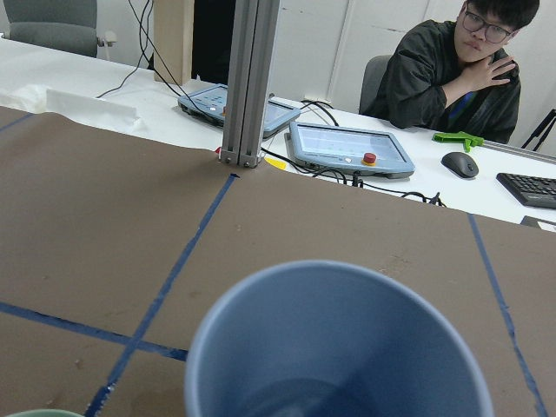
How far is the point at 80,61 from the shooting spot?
1.34m

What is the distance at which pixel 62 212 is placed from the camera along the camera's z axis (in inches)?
20.39

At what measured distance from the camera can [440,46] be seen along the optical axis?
1261mm

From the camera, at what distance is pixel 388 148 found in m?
1.05

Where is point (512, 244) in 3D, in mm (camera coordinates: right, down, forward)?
(364, 58, 624)

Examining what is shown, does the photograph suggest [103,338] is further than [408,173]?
No

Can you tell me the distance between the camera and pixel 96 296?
16.34 inches

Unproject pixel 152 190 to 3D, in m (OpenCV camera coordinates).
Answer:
(-0.186, -0.024, 0.591)

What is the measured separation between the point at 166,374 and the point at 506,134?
1395 millimetres

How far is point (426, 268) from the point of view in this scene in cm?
54.3

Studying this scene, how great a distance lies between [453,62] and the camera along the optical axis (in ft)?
4.17

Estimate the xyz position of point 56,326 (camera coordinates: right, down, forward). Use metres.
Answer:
(-0.210, 0.112, 0.378)

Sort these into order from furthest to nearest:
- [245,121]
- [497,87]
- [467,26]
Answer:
[497,87]
[467,26]
[245,121]

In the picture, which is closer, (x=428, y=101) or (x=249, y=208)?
(x=249, y=208)

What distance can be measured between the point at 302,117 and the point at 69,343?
0.93 metres

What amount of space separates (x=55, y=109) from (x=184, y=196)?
0.59m

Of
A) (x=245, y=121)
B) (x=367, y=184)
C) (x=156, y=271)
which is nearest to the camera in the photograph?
(x=156, y=271)

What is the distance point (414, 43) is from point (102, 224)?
113.0 centimetres

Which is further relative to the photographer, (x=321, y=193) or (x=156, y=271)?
(x=321, y=193)

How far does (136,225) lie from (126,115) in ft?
1.86

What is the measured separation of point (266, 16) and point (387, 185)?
0.51 metres

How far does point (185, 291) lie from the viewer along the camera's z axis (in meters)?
0.44

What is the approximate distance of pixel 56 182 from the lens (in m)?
0.57
